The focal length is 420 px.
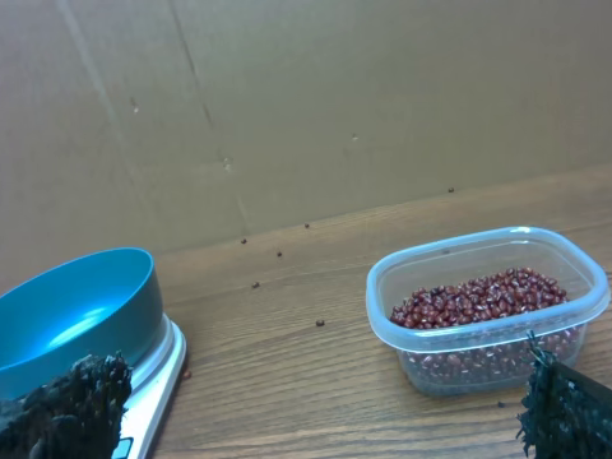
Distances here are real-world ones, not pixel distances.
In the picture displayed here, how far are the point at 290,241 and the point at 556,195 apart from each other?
0.361 metres

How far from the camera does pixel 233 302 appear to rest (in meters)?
0.489

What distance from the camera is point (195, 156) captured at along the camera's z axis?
2.009ft

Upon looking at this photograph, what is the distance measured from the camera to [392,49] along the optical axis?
533 mm

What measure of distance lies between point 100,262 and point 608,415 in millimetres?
458

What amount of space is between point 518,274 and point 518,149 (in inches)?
12.32

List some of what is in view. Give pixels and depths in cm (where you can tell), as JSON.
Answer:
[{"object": "cardboard wall", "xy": [309, 103], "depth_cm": 57.0}, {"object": "blue bowl", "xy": [52, 324], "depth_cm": 42.9}, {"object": "clear plastic container", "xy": [487, 313]}]

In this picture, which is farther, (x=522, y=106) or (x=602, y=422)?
(x=522, y=106)

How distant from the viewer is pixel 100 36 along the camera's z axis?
1.816ft

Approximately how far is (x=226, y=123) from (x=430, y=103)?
0.936 ft

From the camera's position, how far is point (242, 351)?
15.95 inches

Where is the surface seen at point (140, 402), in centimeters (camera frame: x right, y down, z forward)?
(-13.4, 14.1, 34.5)

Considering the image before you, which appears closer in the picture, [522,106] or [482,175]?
[522,106]

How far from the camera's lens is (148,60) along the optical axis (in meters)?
0.562

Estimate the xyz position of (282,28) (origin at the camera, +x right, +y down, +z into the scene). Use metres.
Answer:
(-0.030, -0.259, 0.533)

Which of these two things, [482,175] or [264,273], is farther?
[482,175]

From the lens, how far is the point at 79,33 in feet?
1.817

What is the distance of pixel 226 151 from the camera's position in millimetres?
607
